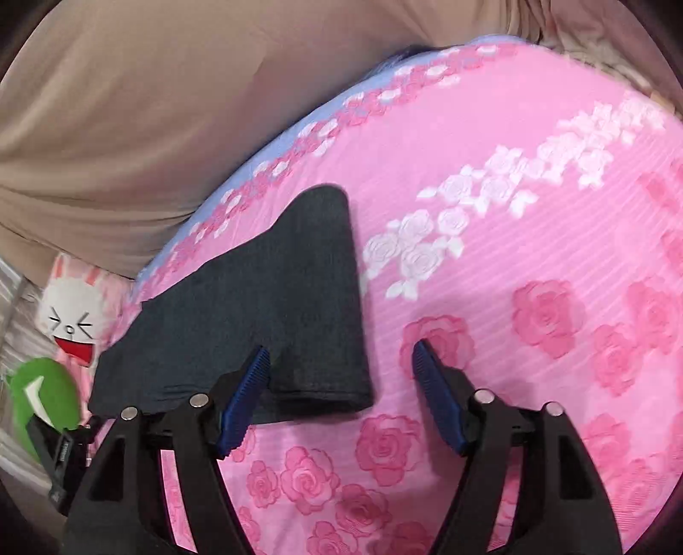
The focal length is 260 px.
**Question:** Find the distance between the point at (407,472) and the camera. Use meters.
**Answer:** 0.085

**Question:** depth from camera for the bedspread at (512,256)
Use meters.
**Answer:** 0.109

